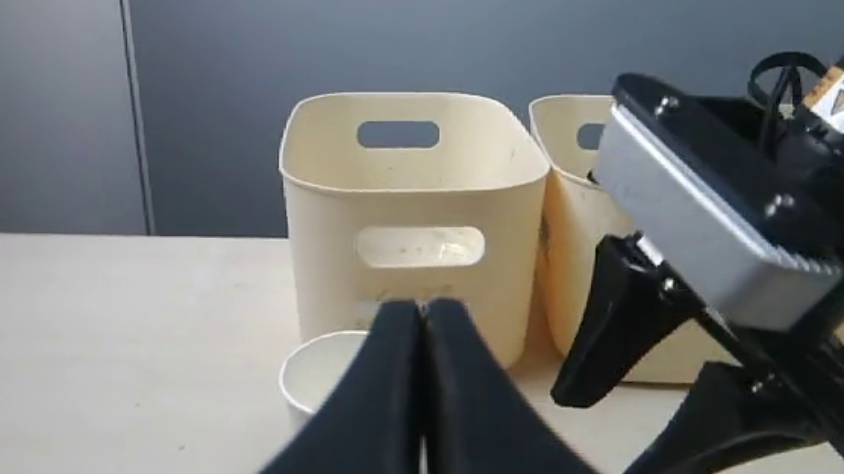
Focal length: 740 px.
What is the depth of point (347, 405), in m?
0.085
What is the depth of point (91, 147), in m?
0.970
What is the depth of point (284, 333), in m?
0.524
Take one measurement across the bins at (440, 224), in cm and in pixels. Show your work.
Actual span ≈ 15.5 cm
Edges: (285, 204), (537, 237)
Span in the image = √((537 − 285)² + (237 − 204)²) = 254 px
